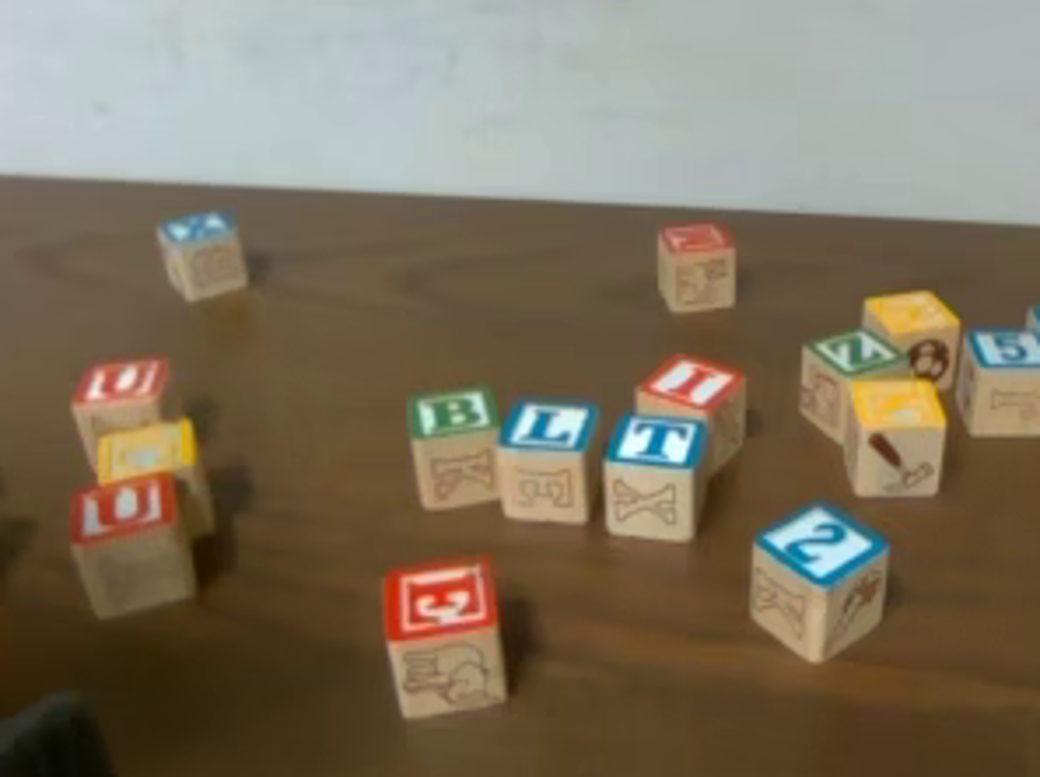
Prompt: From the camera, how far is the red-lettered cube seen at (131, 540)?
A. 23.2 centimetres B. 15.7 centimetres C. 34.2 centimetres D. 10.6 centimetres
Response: C. 34.2 centimetres

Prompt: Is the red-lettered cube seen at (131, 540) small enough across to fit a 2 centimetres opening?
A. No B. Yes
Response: A. No

